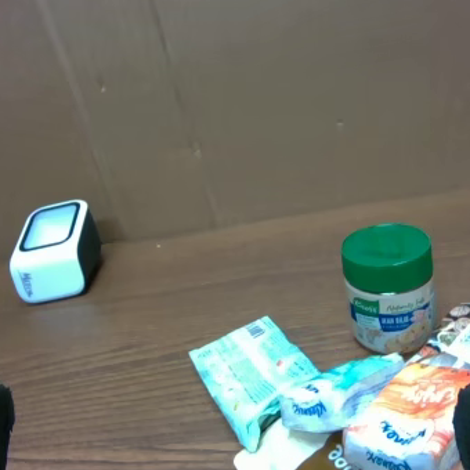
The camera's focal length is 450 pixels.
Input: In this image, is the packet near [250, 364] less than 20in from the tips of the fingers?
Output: yes
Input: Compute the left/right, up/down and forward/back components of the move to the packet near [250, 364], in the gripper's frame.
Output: Move 0.005m to the right, 0.160m down and 0.203m forward.
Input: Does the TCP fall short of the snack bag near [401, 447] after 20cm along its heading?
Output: no
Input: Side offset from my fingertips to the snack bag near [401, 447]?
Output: Around 0.073m to the right.
